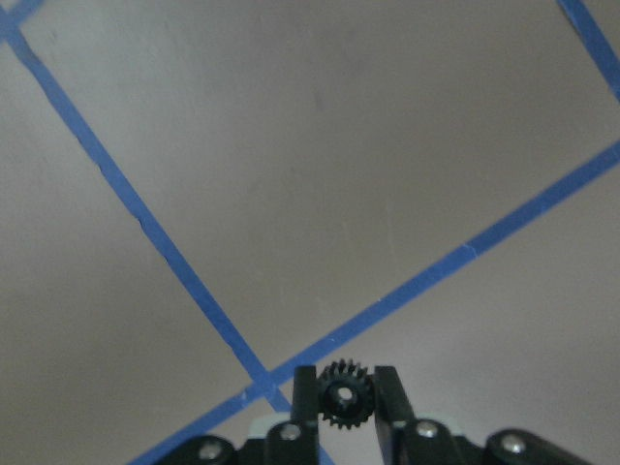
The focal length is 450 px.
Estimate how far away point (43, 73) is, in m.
0.244
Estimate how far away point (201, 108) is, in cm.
23.9
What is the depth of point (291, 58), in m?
0.232
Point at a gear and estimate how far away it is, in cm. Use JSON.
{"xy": [345, 383], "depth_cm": 14.6}
